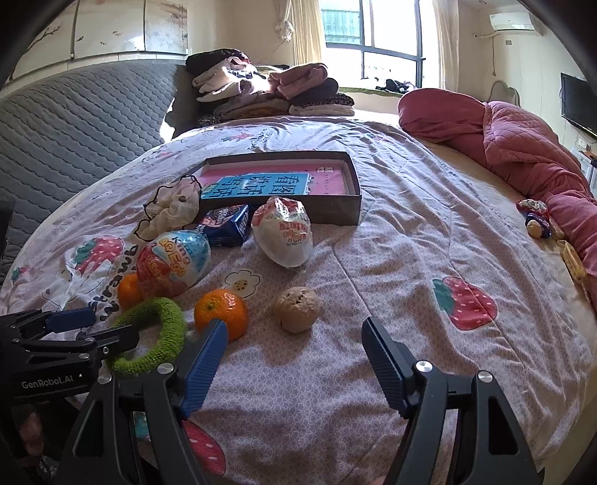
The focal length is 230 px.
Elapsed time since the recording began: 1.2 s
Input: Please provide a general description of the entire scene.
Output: The photo shows a bed covered with a pale, strawberry-patterned sheet, on which several small items and a shallow dark box have been placed. Folded clothes are stacked near the window, and a pink quilt lies on the right. Black gripper jaws with blue pads are visible in the foreground.
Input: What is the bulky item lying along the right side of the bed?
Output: It is a pink quilt.
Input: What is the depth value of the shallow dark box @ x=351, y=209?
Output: ~24.9 centimeters
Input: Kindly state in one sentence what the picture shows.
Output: The picture shows assorted small objects, including orange fruit and a shallow box, laid out on a bed in front of black robotic grippers.
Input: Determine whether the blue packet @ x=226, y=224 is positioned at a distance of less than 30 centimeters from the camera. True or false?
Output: true
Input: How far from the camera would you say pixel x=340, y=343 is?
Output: ~15.0 centimeters
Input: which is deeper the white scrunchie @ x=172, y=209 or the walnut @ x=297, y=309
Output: the white scrunchie
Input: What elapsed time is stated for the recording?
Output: 1.2 seconds
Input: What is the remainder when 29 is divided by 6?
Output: The remainder is 5.
